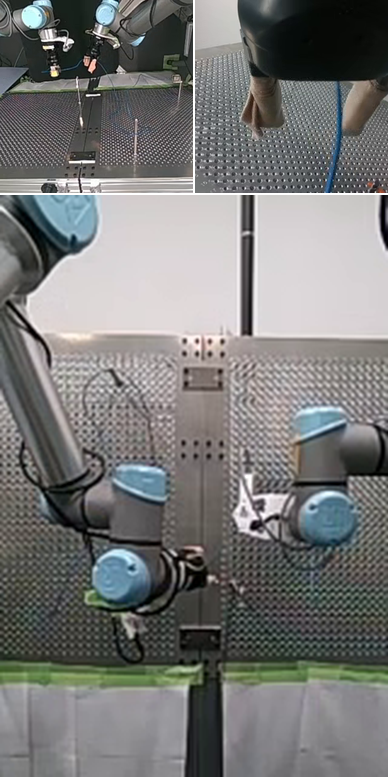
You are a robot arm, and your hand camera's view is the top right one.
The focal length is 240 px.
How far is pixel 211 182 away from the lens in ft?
1.290

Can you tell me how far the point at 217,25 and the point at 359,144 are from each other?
57.93 inches

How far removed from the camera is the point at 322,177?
1.543ft

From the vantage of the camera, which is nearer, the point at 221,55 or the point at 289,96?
the point at 289,96

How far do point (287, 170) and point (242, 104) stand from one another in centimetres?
21.2

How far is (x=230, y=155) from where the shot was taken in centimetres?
45.1

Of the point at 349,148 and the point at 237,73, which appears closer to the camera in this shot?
the point at 349,148

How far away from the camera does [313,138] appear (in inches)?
22.23

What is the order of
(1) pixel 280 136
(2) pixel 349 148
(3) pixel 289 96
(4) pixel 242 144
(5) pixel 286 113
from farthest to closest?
(3) pixel 289 96
(5) pixel 286 113
(2) pixel 349 148
(1) pixel 280 136
(4) pixel 242 144

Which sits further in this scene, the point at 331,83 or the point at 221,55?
the point at 331,83

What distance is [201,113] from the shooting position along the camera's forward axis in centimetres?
52.5

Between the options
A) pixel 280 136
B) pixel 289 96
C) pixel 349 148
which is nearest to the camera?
pixel 280 136

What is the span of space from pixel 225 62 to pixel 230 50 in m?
0.099

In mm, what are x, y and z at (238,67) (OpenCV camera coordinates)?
(-158, -86, 745)

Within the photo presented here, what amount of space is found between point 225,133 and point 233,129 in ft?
0.073

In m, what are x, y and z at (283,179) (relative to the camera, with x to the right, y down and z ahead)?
(-0.014, 0.151, 0.440)

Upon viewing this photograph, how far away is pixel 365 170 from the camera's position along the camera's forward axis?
0.521m

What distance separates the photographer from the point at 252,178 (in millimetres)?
422

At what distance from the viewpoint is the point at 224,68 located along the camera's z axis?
2.349 feet

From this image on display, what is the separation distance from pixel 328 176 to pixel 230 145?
7.89 inches

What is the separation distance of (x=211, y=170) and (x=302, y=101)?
1.115ft

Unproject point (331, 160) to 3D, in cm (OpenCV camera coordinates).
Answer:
(8.5, 13.7, 51.8)

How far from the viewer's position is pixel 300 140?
1.787 feet
